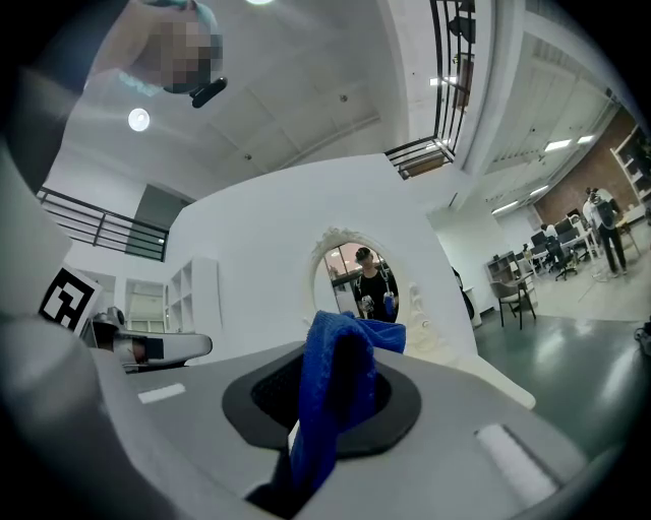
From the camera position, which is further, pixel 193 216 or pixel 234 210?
pixel 193 216

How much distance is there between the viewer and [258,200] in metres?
1.261

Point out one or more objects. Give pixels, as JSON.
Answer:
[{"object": "mirror", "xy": [362, 283]}, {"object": "blue cloth", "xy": [334, 390]}]

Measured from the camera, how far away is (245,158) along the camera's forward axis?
3.729 m

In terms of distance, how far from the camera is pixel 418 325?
1.957 ft

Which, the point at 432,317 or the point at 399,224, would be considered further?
the point at 399,224

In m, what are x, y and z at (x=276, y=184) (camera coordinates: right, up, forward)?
(-0.420, 0.682, 1.216)

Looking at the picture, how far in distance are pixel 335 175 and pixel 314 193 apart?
19.4cm

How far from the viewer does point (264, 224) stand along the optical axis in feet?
3.780

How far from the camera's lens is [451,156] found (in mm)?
2060

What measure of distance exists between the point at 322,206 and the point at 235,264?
2.879ft

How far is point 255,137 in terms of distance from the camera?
328.7cm

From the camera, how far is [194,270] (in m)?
1.104

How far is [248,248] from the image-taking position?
3.855 ft

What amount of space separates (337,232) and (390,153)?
3.146 m

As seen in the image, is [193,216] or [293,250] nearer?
[293,250]

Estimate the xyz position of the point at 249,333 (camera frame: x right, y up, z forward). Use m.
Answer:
(-0.548, -0.518, 1.003)

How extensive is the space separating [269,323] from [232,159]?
4.879 metres
